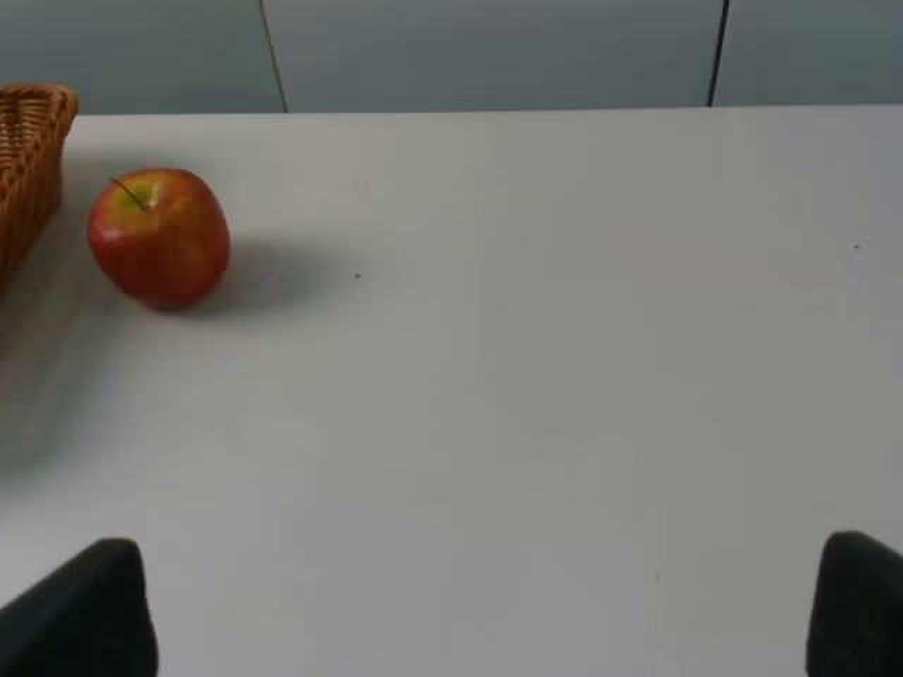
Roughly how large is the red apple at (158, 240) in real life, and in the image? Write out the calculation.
True size ≈ 8.4 cm
Opposite edges: (158, 168), (158, 308)
Apparent size = 308 - 168 = 140 px
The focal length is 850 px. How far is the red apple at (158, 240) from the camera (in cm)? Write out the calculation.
Depth = focal length · true size / apparent size = 850 · 8.4 / 140 = 51.0 cm
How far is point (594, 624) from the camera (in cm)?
37.6
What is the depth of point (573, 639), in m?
0.37
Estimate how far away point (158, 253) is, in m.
0.49
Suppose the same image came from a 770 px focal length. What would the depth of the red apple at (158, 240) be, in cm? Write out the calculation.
Depth = focal length · true size / apparent size = 770 · 8.4 / 140 = 46.2 cm
